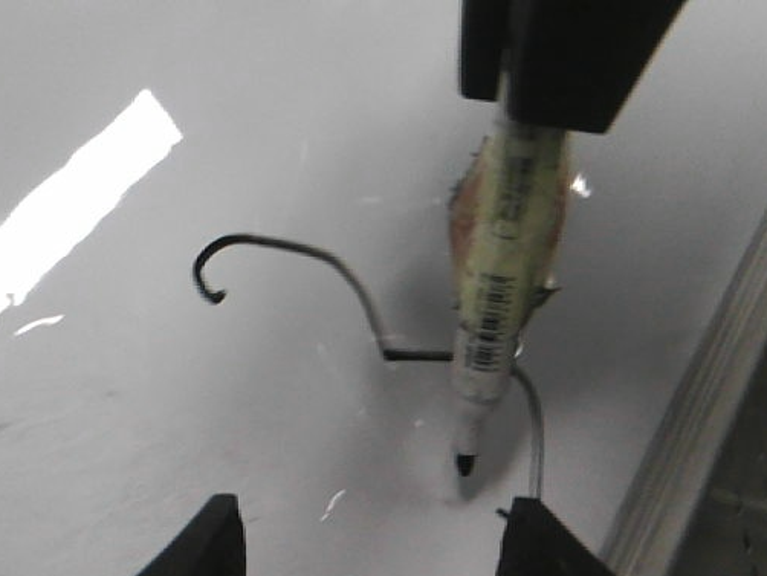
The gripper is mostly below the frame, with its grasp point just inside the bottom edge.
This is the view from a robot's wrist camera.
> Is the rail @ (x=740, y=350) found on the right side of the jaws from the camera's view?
yes
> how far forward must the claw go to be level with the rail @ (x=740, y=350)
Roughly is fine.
about 123 millimeters
